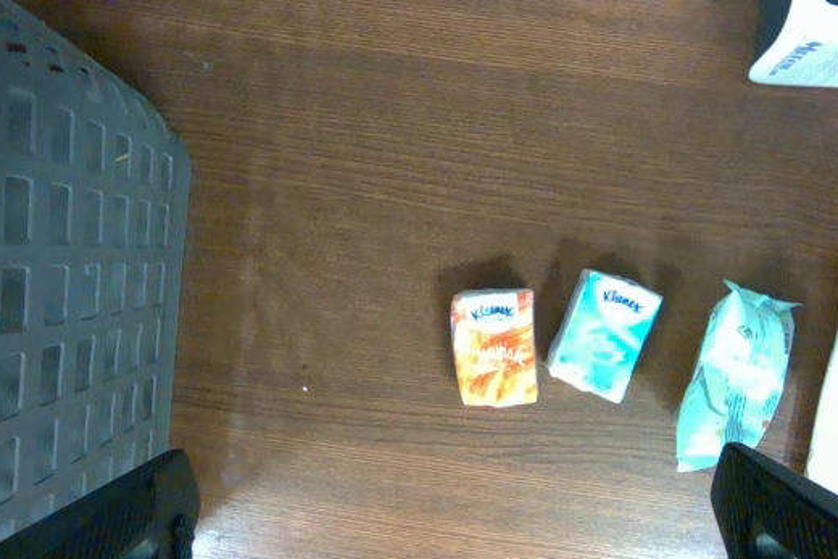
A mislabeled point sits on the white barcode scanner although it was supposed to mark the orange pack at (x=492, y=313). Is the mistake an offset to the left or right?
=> right
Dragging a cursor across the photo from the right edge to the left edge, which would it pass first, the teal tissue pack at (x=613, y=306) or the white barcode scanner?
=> the white barcode scanner
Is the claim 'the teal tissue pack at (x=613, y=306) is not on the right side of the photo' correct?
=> no
